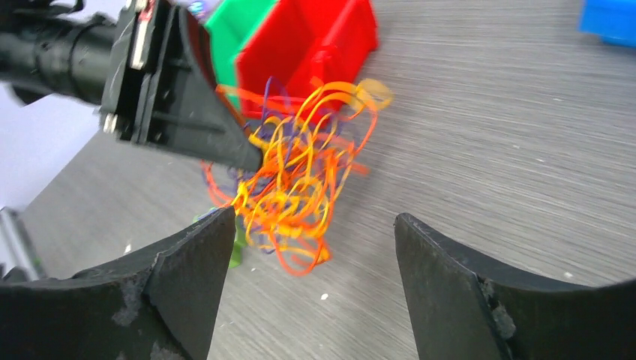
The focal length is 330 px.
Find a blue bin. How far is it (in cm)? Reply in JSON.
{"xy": [608, 19], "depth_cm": 25.4}
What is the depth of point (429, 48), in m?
0.372
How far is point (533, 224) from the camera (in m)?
0.234
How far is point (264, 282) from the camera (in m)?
0.300
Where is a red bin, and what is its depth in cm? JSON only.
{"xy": [305, 52], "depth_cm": 45.3}
